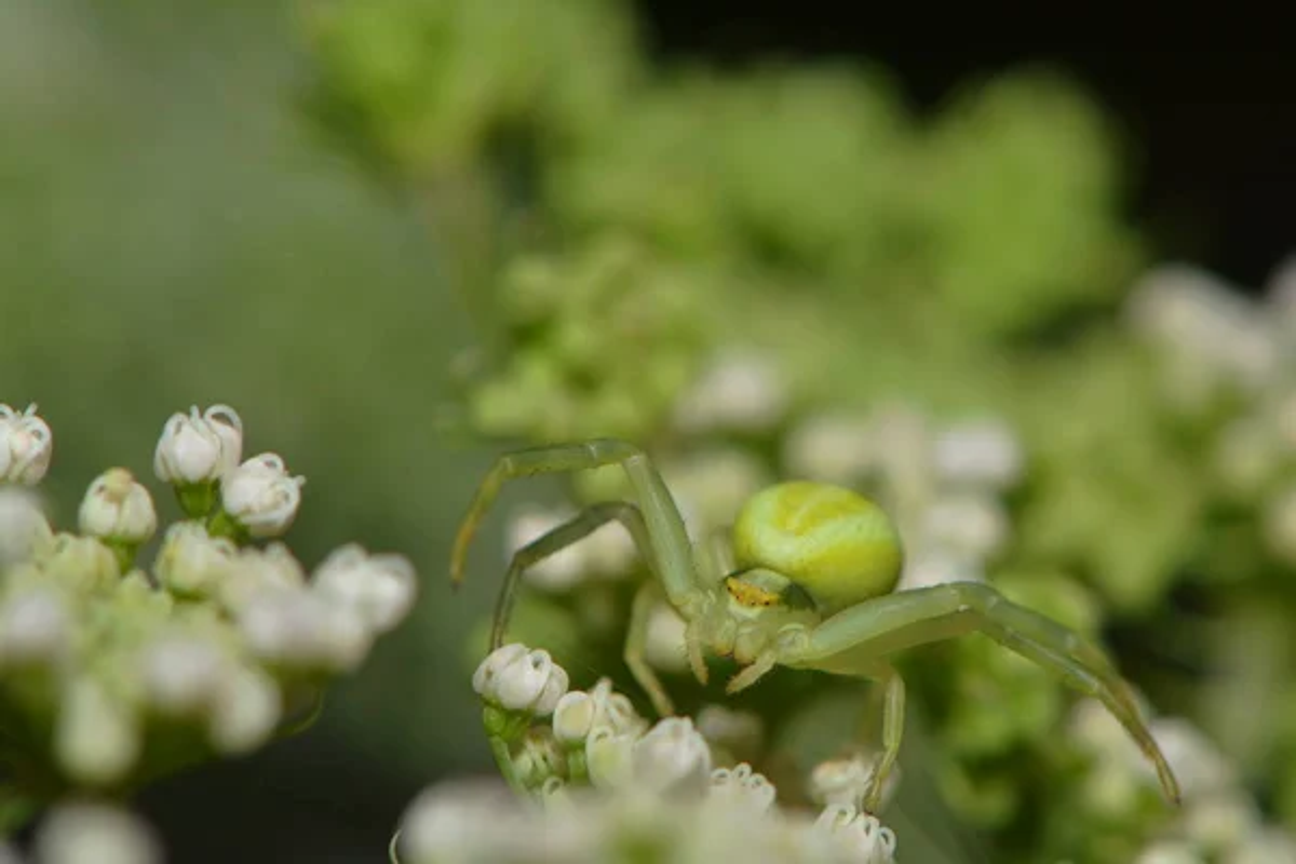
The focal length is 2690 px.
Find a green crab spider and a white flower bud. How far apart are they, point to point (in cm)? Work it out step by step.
Green crab spider: pixel (793, 595), depth ≈ 9.7 cm
White flower bud: pixel (96, 735), depth ≈ 7.4 cm
Gap in the image plane ≈ 2.1 cm
Depth gap = 9.7 - 7.4 = 2.3 cm
Total distance = √(gap in the image plane² + depth gap²) = √(2.1² + 2.3²) = 3.1 cm
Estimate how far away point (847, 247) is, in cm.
14.4
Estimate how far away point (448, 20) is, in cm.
12.4
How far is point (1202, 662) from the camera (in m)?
0.126
